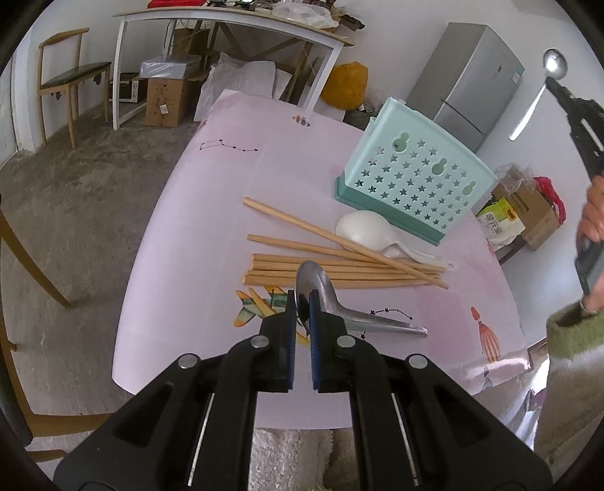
Q: Pixel (247, 259) or pixel (302, 85), farther from camera?
Options: pixel (247, 259) | pixel (302, 85)
A: pixel (302, 85)
Q: From the camera, how far is pixel (473, 86)?
Options: 316.3 inches | 165.5 inches | 86.6 inches | 45.3 inches
A: 45.3 inches
Q: What distance is there between pixel (473, 86) and pixel (173, 160)?
Options: 85.4 inches | 134.8 inches | 212.6 inches
A: 85.4 inches
Q: depth from camera for pixel (352, 94)
Options: 58.3 inches | 100.2 inches | 33.9 inches
A: 58.3 inches
